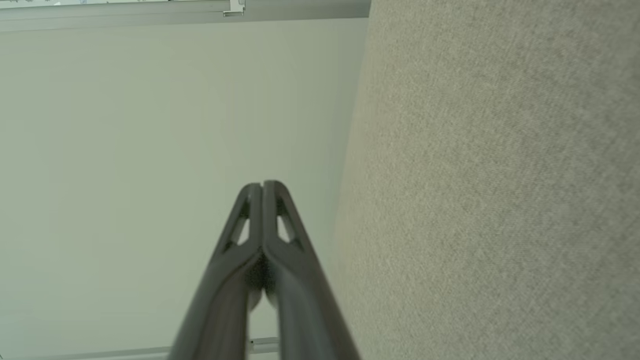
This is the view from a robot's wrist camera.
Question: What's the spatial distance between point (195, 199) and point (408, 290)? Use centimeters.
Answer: 44.9 centimeters

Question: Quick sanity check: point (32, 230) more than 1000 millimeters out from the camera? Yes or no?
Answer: no

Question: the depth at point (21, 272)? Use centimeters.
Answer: 63.1 centimeters

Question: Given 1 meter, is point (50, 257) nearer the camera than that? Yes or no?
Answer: yes

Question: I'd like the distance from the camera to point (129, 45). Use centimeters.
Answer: 50.4 centimeters

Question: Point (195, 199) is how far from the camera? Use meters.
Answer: 0.650 meters

